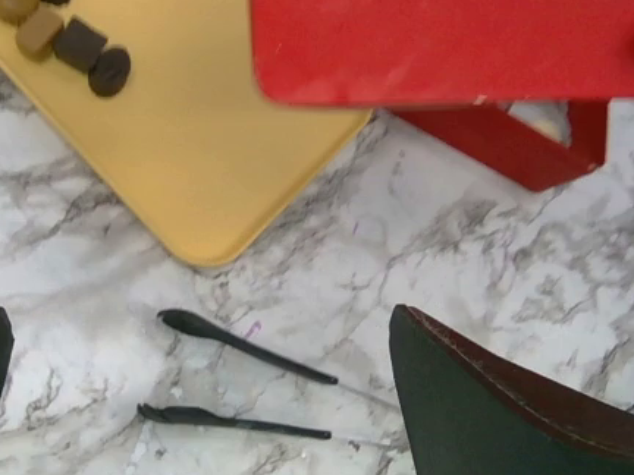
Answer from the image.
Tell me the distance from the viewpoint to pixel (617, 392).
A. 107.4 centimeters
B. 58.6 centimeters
B.
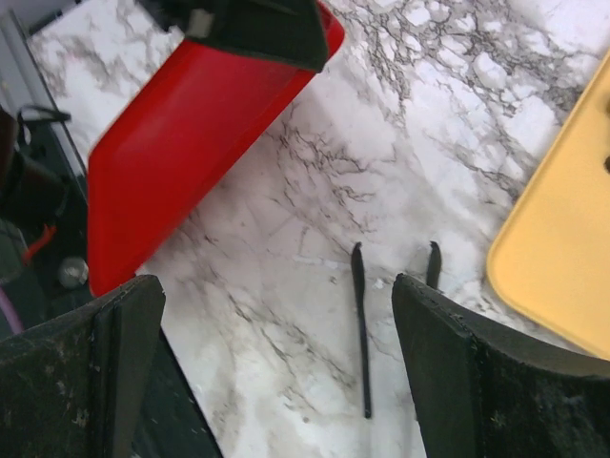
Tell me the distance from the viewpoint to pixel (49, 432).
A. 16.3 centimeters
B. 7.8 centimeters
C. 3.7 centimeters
B.
